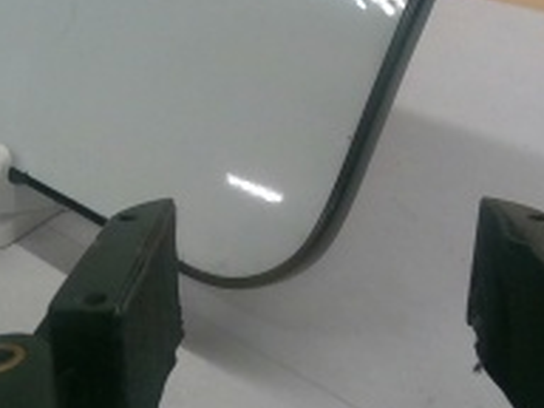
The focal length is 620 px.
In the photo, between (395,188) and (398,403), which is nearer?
(398,403)

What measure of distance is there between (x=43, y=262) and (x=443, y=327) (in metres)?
0.13

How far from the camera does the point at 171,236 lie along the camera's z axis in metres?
0.10

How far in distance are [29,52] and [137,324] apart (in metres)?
0.16

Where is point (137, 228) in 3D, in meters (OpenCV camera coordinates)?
(-0.020, 0.004, 0.091)

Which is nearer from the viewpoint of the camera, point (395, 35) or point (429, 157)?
point (395, 35)

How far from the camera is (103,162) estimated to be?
186 millimetres

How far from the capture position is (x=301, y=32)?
16.2 cm

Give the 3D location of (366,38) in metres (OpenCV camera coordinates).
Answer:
(0.024, -0.041, 0.154)

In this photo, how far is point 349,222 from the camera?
227 mm

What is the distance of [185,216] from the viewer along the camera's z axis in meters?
0.17

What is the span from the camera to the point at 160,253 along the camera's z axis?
0.289 ft

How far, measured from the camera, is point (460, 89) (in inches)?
11.74

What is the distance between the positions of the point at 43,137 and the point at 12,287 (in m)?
0.05

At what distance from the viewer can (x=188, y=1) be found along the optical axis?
0.18 m

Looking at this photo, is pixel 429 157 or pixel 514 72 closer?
pixel 429 157

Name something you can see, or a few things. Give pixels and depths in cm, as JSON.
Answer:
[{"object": "glossy white rectangular whiteboard", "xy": [94, 26], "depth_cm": 19.2}]

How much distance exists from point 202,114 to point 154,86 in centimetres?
1.9
